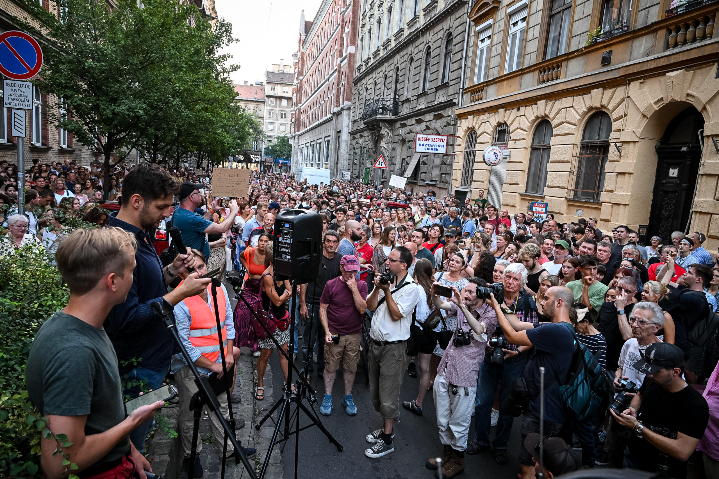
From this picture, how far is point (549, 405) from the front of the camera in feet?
11.4

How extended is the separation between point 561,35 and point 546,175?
4273 millimetres

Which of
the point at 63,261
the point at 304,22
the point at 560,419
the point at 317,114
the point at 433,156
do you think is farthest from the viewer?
the point at 304,22

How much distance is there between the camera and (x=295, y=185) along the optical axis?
27.4 m

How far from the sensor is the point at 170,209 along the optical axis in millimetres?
3217

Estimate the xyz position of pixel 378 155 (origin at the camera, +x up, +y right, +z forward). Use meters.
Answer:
(6.01, 1.33, 30.91)

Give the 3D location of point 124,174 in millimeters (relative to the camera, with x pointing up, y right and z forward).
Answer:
(2787, -10062, 18531)

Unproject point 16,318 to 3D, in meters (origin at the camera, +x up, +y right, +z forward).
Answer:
(-0.50, -2.17, 2.74)

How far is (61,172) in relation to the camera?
516 inches

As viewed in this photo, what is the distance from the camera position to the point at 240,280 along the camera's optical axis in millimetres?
3494

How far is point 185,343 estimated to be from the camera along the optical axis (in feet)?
11.4

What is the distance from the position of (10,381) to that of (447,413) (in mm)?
3415

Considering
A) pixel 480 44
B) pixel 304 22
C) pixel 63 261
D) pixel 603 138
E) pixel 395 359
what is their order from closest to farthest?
pixel 63 261, pixel 395 359, pixel 603 138, pixel 480 44, pixel 304 22

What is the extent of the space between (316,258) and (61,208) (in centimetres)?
465

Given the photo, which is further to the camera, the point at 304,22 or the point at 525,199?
the point at 304,22

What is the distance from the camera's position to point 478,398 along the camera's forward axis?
4.48 metres

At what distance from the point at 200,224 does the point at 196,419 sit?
3019mm

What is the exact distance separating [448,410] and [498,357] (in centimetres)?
70

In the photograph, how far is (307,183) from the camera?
29.3 meters

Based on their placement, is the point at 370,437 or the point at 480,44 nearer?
the point at 370,437

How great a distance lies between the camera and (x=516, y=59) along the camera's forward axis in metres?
15.5

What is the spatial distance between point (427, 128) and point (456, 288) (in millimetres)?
19114

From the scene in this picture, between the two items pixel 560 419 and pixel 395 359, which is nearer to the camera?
pixel 560 419
